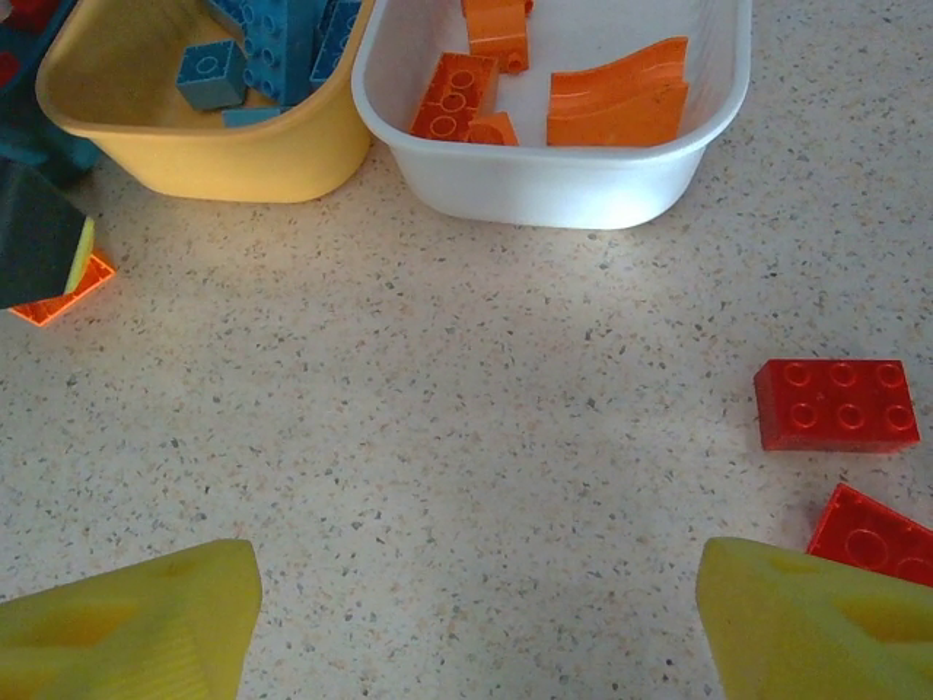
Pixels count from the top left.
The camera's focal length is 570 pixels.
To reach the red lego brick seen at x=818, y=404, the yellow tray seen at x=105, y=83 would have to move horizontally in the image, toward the right.
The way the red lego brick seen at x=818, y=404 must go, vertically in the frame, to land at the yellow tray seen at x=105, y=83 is up.
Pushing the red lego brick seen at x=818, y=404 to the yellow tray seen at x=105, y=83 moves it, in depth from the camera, farther
